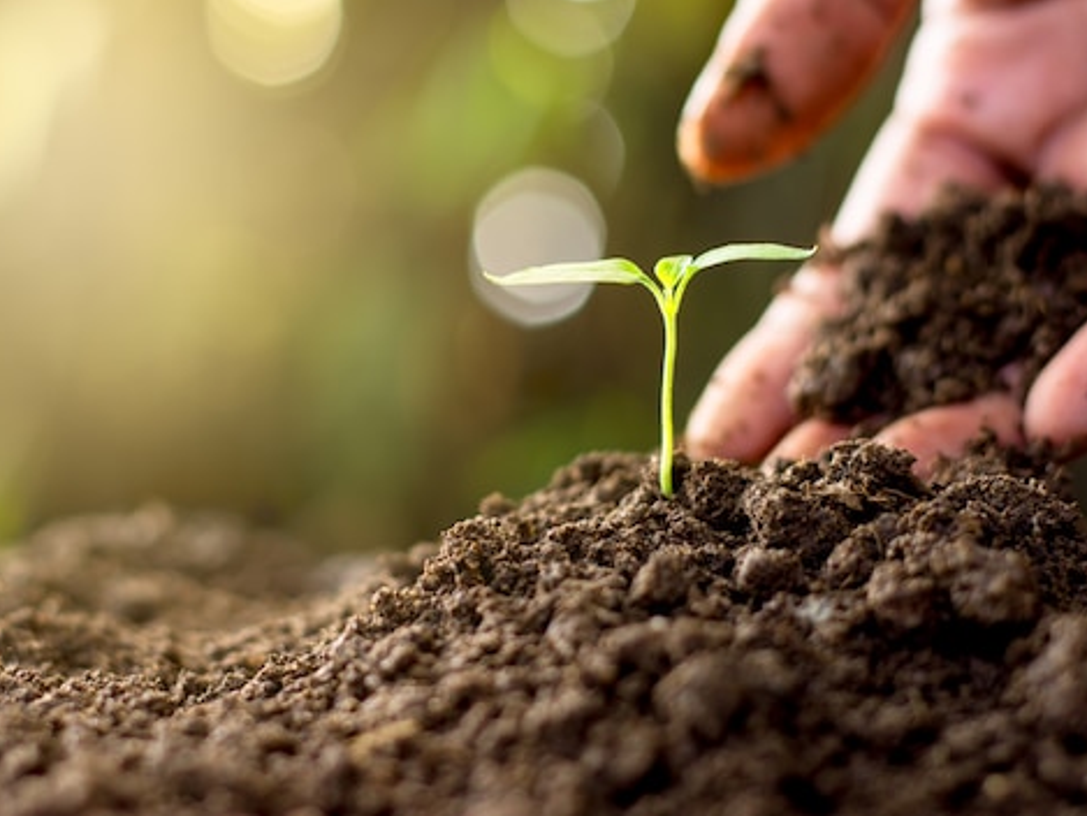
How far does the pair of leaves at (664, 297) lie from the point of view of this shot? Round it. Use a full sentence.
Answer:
From where the picture was taken, the pair of leaves at (664, 297) is about 34cm away.
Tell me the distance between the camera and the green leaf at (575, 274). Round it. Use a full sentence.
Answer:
Relative to the camera, the green leaf at (575, 274) sits at a depth of 32cm.
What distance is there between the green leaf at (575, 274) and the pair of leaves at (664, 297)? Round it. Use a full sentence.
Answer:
The actual distance between the green leaf at (575, 274) and the pair of leaves at (664, 297) is close to 2cm.
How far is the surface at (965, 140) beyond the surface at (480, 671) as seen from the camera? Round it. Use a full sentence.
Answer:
In this image, the surface at (965, 140) is behind the surface at (480, 671) by roughly 15cm.
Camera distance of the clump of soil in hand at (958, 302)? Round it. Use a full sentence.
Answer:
The depth at the clump of soil in hand at (958, 302) is 40cm.
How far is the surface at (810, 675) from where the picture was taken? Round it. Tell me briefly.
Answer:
The depth of the surface at (810, 675) is 30cm.
